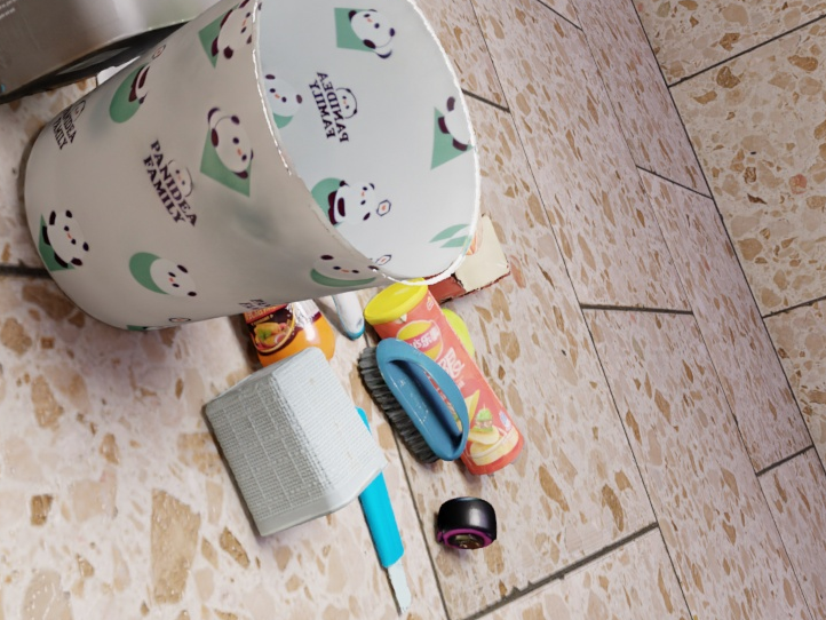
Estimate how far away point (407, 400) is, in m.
0.995
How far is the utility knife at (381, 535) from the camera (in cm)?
93.7
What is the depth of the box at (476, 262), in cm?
122.5
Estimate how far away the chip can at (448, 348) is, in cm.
108.3
